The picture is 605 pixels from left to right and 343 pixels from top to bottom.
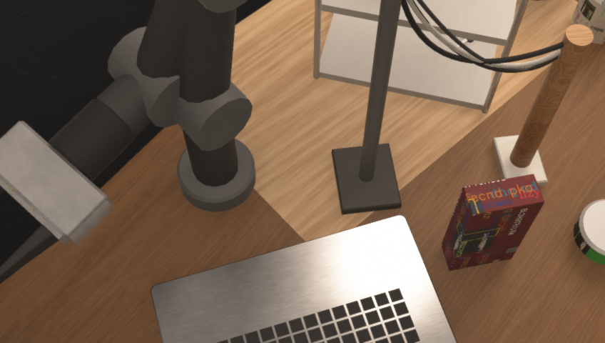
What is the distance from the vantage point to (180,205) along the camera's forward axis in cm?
109.1

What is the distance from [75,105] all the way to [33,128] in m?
0.096

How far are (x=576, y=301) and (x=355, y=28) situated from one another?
1.688 feet

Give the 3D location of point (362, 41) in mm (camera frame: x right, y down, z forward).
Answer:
(91, -199, 1212)

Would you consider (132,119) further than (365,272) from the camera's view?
No

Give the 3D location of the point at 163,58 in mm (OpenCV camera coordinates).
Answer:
(-150, -121, 855)

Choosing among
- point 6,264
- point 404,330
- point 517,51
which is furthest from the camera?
point 517,51

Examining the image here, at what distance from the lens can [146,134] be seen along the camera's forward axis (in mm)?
1741

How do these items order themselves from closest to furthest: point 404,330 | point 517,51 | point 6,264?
point 6,264
point 404,330
point 517,51

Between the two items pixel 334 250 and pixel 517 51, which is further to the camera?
pixel 517 51

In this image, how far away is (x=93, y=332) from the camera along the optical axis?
1004 millimetres

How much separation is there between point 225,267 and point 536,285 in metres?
0.405

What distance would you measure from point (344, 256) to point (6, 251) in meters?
0.822

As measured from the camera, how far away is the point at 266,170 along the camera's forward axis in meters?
1.117

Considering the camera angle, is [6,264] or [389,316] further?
[389,316]

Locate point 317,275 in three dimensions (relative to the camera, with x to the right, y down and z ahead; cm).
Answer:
(2.0, 13.4, 102.8)

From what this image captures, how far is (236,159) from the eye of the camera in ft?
3.451

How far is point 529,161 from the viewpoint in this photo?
3.572ft

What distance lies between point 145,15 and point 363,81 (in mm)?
518

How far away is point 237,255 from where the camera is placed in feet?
3.460

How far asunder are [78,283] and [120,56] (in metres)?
0.317

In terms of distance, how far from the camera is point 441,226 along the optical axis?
1.075 metres

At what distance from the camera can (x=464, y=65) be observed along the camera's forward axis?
46.83 inches
